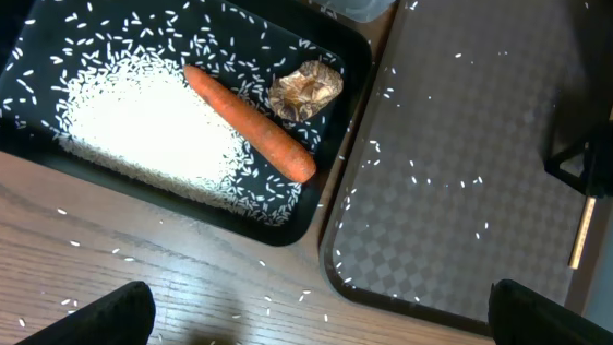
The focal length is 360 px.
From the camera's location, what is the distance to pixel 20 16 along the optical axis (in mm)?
278

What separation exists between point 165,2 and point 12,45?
0.386ft

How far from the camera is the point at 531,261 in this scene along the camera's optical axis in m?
0.36

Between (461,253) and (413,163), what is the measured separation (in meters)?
0.10

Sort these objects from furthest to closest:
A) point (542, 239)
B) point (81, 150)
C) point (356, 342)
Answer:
point (542, 239) → point (356, 342) → point (81, 150)

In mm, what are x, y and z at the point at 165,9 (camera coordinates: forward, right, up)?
(298, -117, 135)

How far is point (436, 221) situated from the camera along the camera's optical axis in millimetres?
342

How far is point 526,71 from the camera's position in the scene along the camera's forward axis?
1.173 feet

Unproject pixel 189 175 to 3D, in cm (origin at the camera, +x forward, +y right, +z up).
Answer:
(30.2, -9.8, -0.2)

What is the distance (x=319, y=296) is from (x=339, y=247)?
0.162ft

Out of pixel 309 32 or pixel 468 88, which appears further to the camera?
pixel 468 88

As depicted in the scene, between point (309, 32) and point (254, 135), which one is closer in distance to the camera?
point (254, 135)

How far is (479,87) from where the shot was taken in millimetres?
348

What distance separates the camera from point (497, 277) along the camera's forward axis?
354 mm

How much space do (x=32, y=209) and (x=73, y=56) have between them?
0.12 meters

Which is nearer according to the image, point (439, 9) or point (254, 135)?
point (254, 135)

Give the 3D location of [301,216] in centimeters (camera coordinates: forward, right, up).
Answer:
(31.1, -0.4, -3.9)

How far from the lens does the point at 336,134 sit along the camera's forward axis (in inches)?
12.33

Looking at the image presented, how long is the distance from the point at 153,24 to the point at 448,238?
330mm

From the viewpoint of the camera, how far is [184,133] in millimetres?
301

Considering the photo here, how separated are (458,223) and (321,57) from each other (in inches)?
8.22

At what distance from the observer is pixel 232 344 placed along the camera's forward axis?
0.31 m

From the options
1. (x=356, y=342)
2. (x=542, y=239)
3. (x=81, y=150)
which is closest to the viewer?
(x=81, y=150)
